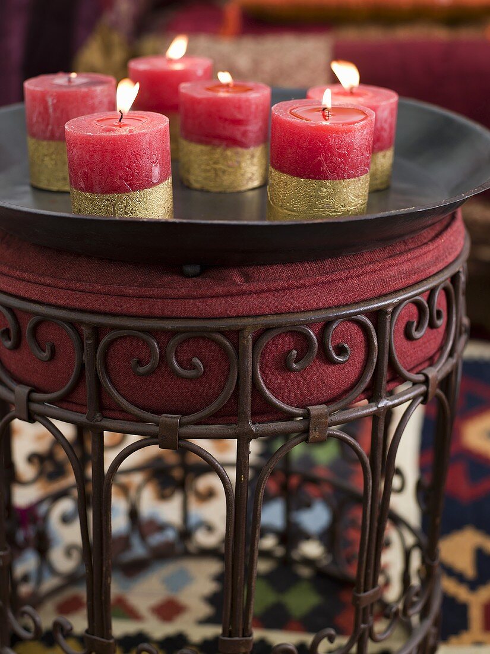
**Please, the length of the metal scrollwork at <172, 366>? Reply in plain English.**
At full length, the metal scrollwork at <172, 366> measures close to 9.6 centimeters.

**What's your best estimate of how long the metal bracket at <318, 424> is? Reply in plain English.**
The physical length of the metal bracket at <318, 424> comes to roughly 2.7 centimeters.

**How much jaw opening does the metal bracket at <318, 424> require? Reply in plain English.**
The breadth of the metal bracket at <318, 424> is about 1.3 centimeters.

**What's the length of the vector from the gold candle base at <126, 202> to the metal scrollwork at <172, 366>? Reply in plain English.**
The distance from the gold candle base at <126, 202> to the metal scrollwork at <172, 366> is 12.1 centimeters.

**Verify: width of the red pillar candle at <121, 163> > 3 centimeters? Write 1 for yes and 0 for no.**
1

